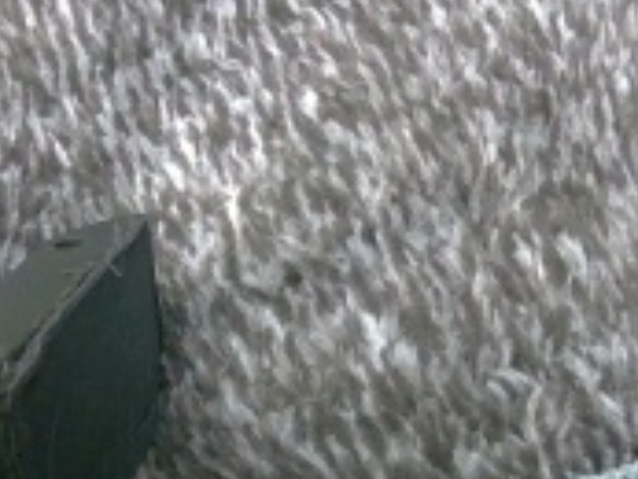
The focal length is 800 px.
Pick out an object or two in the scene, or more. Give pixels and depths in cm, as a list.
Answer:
- soft cloth (414,130): 11.6 cm

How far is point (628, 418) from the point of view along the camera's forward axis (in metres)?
0.098

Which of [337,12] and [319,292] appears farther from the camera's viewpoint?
[337,12]

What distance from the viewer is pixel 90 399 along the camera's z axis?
86 mm

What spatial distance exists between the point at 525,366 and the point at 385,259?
0.023 m

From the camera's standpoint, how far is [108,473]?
0.088 m

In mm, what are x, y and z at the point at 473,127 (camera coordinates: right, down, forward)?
(23, -16, 116)

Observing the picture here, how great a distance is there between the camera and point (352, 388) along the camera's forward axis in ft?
0.332

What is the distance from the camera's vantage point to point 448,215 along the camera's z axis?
4.32 inches

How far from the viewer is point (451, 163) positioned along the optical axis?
0.371 ft

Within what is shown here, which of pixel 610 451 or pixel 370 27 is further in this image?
pixel 370 27

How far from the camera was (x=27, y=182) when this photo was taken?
0.114 meters

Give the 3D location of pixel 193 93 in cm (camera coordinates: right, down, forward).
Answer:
(-1.8, -2.1, 12.2)

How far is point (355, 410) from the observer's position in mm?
100

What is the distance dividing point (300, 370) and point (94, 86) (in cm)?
5.2

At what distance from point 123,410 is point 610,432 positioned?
0.060m

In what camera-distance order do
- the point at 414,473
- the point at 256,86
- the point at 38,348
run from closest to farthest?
1. the point at 38,348
2. the point at 414,473
3. the point at 256,86
